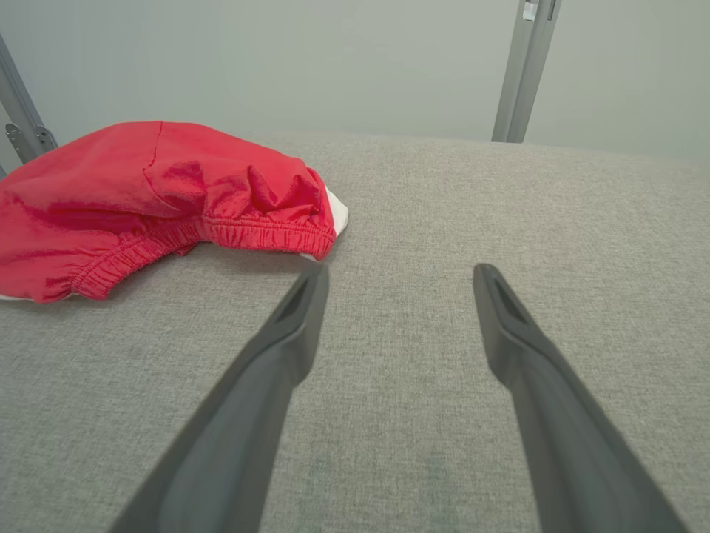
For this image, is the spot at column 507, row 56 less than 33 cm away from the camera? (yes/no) No
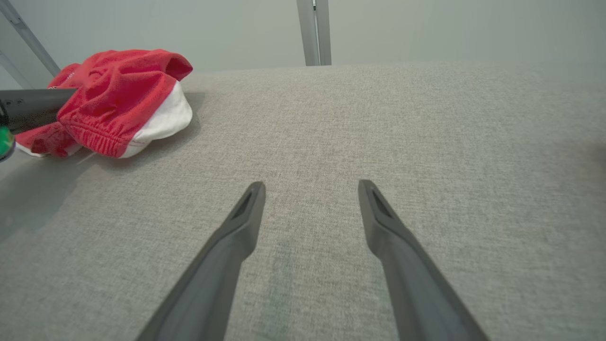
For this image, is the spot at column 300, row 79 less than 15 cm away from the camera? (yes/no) No
